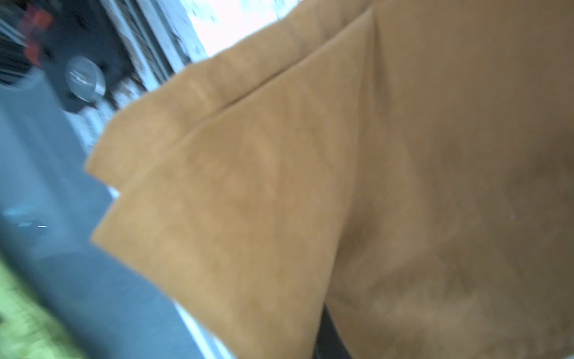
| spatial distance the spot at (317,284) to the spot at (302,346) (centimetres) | 3.0 |
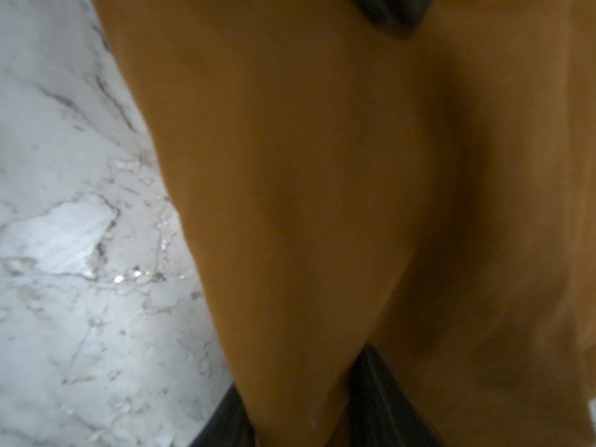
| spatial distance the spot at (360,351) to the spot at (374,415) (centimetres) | 2.2 |
